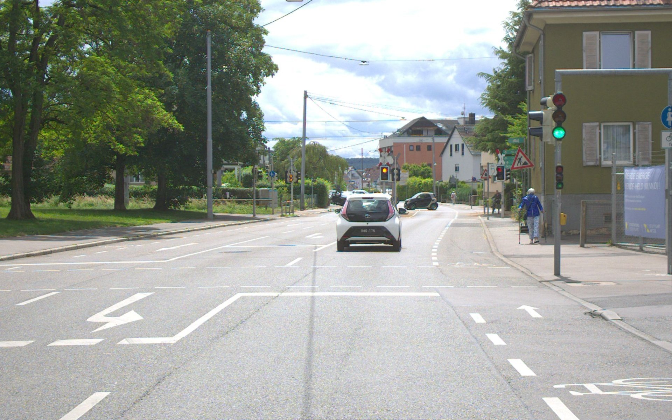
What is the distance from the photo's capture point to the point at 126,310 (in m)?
16.3

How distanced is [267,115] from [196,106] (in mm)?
7430

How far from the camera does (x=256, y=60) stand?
6877cm

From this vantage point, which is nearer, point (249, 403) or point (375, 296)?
point (249, 403)

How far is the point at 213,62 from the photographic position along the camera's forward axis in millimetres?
71392

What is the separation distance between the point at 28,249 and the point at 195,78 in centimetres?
3004

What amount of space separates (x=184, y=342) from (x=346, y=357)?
2128 millimetres

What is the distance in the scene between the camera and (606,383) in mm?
9772

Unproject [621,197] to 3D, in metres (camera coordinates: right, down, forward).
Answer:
(8.69, -0.24, 36.20)

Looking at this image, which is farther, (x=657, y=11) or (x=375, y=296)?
(x=657, y=11)

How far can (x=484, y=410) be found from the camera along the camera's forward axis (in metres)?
8.64

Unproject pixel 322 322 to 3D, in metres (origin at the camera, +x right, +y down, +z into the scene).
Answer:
(-0.13, 1.41, 14.57)

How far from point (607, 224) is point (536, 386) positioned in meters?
27.5

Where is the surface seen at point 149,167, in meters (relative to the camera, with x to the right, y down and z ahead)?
(-10.28, -2.15, 66.86)

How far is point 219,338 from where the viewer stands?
1313 centimetres

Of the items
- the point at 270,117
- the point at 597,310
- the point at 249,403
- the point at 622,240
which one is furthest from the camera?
the point at 270,117

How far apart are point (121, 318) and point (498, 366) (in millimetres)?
6302

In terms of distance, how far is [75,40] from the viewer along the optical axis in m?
46.4

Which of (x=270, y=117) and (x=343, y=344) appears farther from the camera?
(x=270, y=117)

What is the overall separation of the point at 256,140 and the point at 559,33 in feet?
108

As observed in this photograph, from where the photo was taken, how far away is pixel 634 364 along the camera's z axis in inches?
428

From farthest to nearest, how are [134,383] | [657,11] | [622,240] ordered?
[657,11] > [622,240] > [134,383]

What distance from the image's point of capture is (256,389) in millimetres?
9560
